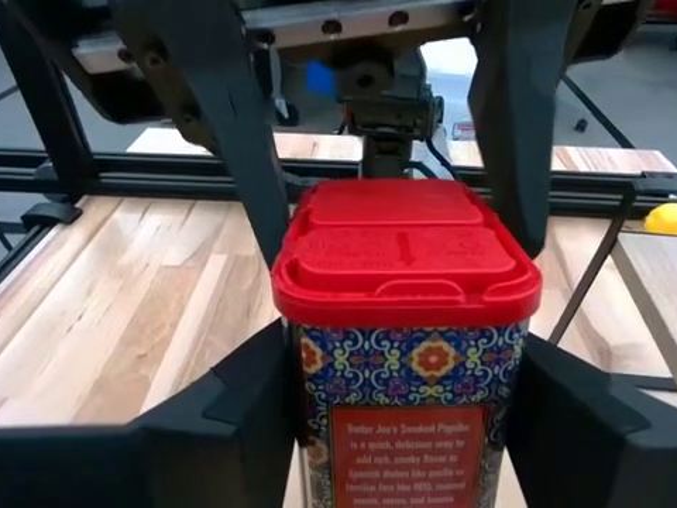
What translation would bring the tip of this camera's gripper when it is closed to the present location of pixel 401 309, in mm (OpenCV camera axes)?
(-5, -11, -37)

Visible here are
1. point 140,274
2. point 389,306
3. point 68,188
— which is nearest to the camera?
point 389,306

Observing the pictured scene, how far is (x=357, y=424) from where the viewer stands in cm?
8.1

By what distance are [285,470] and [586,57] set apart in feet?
0.543

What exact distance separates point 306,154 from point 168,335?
333 mm

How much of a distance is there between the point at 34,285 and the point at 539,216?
46.9 centimetres

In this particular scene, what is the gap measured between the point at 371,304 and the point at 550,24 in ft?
0.291

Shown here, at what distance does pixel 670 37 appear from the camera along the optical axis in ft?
12.361

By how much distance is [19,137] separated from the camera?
234.6cm

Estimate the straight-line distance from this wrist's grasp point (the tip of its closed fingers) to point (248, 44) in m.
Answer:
0.093

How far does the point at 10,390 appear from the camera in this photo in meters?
0.346

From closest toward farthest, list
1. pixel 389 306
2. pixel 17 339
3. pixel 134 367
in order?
pixel 389 306 < pixel 134 367 < pixel 17 339

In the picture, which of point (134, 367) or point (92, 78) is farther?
point (134, 367)

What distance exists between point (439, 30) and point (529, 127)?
0.179ft

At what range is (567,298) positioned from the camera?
16.41 inches

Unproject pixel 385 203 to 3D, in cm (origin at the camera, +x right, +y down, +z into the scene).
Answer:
(1.0, -1.1, 9.9)

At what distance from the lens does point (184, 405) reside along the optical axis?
6.3 cm

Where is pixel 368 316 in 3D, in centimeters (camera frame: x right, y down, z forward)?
(0.5, 1.0, 7.2)

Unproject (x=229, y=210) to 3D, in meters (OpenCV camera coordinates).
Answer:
(-0.125, -0.049, 0.528)

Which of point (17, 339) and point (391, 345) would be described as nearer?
point (391, 345)

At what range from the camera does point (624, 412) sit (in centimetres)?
6.1

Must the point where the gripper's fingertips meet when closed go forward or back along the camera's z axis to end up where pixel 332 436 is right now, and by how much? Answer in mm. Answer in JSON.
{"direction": "back", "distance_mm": 26}

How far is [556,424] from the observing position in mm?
72

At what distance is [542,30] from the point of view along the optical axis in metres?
0.110

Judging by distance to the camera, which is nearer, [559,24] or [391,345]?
[391,345]

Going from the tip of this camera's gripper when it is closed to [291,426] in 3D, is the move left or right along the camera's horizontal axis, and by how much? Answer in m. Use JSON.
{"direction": "left", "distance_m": 0.023}

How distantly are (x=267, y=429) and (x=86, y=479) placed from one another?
0.121 feet
